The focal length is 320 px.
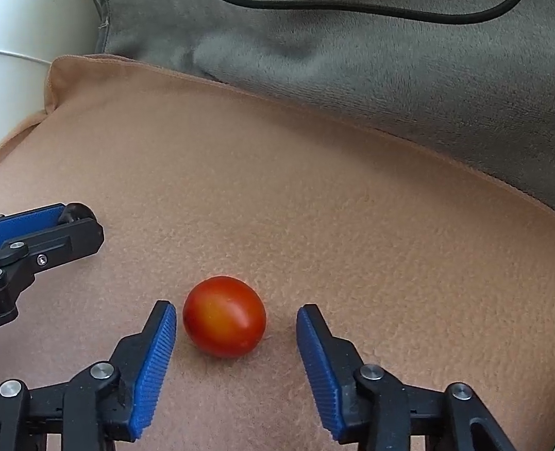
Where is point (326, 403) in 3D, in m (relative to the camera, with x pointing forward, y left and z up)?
(0.075, -0.015, -0.047)

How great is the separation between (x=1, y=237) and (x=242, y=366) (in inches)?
5.80

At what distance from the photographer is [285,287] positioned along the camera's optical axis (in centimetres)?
13.9

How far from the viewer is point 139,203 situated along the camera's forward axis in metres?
0.173

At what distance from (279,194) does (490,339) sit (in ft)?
0.430

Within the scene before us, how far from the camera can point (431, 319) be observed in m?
0.125

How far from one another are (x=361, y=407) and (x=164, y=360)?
64 mm

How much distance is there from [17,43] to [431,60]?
0.331 m

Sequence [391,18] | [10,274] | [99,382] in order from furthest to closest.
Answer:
[391,18], [10,274], [99,382]

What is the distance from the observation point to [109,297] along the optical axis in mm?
140

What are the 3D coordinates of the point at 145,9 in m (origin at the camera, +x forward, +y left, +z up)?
(0.207, 0.104, 0.186)

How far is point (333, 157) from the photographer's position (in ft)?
0.587

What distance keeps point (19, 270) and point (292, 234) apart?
12.6 centimetres

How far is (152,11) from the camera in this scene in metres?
0.206

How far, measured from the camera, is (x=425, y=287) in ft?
0.438

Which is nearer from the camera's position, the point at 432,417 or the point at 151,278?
the point at 432,417

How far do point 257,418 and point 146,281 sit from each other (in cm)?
8.4

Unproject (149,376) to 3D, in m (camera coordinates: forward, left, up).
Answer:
(0.076, 0.034, -0.042)

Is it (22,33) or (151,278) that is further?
(22,33)

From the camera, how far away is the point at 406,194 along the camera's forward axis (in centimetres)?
16.1

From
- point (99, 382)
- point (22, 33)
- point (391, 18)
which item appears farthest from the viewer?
point (22, 33)

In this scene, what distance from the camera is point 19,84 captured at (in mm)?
209

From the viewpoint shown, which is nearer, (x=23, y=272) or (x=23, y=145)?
(x=23, y=272)
